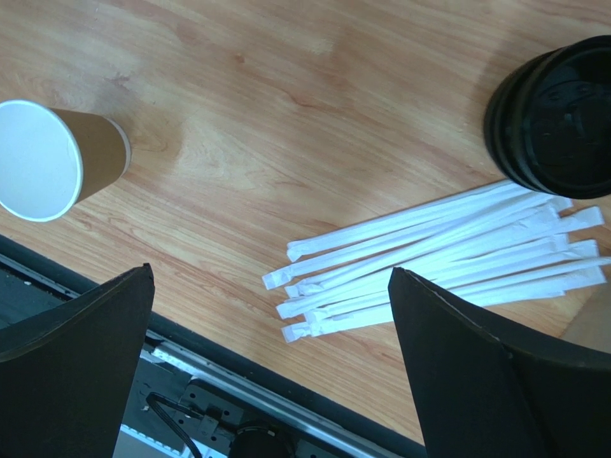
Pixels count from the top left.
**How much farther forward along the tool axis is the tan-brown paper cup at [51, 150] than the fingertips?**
The tan-brown paper cup at [51, 150] is 144 millimetres ahead.

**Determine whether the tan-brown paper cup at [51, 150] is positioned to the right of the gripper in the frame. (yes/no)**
No.

